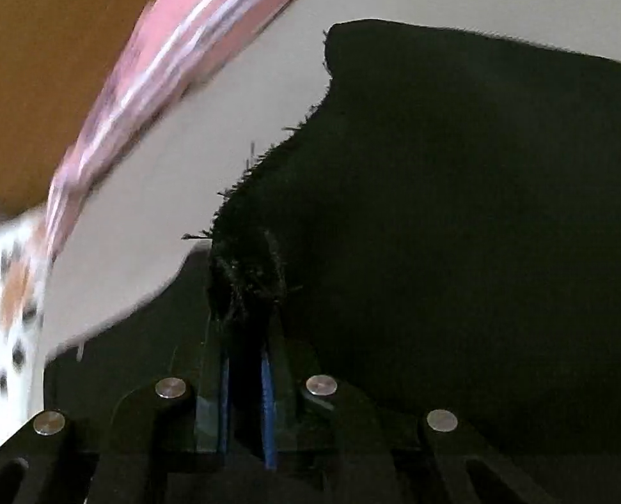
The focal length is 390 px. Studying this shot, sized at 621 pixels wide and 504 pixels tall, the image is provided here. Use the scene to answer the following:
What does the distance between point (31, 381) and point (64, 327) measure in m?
0.200

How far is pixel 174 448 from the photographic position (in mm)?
66

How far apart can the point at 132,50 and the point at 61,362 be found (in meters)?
0.417

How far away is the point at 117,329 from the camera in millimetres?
358

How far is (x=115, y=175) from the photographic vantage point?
0.594 metres

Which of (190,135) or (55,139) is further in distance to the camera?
(55,139)

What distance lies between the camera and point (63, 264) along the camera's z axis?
666 millimetres

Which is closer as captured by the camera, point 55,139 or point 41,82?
point 41,82

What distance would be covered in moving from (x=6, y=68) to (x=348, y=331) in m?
0.854

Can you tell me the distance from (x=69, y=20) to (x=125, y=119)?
0.847 ft

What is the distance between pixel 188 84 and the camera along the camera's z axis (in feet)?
1.523

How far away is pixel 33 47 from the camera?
0.536 meters

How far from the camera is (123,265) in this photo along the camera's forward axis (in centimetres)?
45.9

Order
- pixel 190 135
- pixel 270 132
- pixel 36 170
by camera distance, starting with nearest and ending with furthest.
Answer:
pixel 270 132 → pixel 190 135 → pixel 36 170

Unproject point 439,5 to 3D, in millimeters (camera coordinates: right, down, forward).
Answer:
(105, -177, 242)

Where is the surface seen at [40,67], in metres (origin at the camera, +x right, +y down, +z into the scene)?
(-0.525, -0.362, 0.585)

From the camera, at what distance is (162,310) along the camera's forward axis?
32.4cm

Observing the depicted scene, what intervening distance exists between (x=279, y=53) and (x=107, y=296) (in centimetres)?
36.7

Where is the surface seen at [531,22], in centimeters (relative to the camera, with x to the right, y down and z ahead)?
(14.7, -13.5, 18.9)

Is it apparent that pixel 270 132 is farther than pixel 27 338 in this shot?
No

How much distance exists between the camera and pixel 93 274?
20.78 inches

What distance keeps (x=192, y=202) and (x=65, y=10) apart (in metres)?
0.474

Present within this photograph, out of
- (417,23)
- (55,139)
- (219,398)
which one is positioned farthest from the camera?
(55,139)
